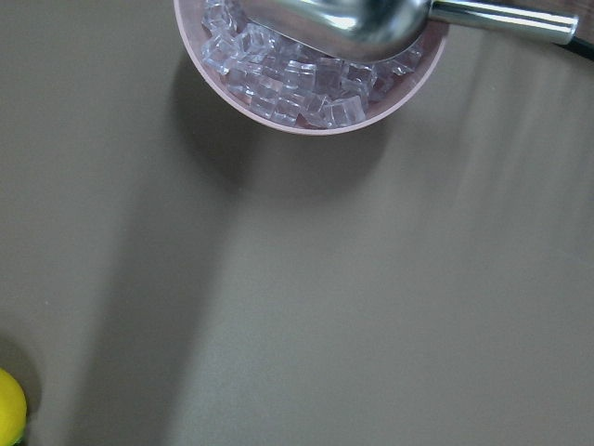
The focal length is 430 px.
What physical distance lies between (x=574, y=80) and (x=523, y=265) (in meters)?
0.188

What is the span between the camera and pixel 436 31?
12.73 inches

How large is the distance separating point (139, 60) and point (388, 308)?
0.326 m

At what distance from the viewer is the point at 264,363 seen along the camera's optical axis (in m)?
0.401

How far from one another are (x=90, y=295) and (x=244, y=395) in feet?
0.552

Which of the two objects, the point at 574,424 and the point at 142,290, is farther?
the point at 574,424

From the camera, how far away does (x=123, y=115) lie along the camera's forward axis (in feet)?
1.285

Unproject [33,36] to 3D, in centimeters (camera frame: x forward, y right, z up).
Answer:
(38.6, -23.9, 16.7)

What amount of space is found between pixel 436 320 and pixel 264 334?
6.48 inches

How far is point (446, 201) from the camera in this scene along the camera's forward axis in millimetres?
412

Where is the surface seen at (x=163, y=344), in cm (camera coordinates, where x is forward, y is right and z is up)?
(39.5, -12.4, -11.3)

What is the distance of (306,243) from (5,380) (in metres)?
0.283

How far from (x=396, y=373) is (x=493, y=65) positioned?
1.019 feet

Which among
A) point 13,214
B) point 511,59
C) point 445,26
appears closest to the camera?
point 445,26

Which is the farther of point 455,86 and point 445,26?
point 455,86

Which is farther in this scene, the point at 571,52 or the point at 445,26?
the point at 571,52

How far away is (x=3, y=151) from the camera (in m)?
0.384

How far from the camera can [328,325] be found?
1.330 feet

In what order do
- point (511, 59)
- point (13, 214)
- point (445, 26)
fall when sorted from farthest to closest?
1. point (511, 59)
2. point (13, 214)
3. point (445, 26)

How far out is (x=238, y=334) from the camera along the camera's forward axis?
40.0 cm

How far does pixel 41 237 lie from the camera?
0.387 m

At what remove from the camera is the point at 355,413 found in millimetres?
407

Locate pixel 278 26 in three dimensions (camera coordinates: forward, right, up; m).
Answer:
(0.326, -0.015, 0.148)
